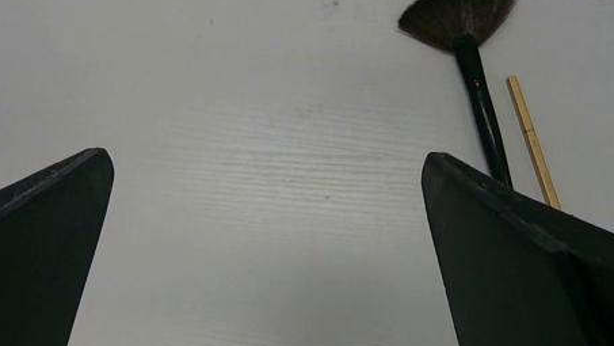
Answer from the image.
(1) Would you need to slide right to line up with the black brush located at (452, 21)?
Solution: yes
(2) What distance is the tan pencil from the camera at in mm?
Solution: approximately 357 millimeters
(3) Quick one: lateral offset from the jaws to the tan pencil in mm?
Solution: right: 175 millimeters
